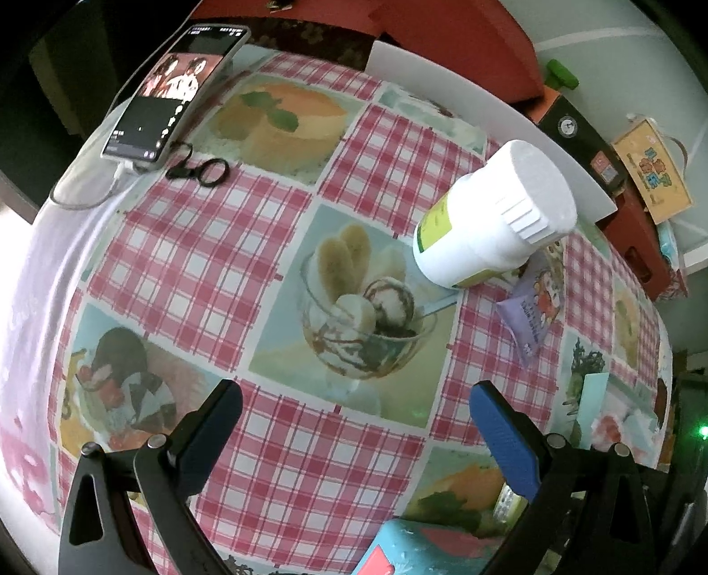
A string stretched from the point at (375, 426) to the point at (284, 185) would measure 16 cm.
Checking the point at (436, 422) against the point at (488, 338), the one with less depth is the point at (436, 422).
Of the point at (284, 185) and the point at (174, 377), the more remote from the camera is the point at (284, 185).
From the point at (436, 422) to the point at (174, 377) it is 16 cm.
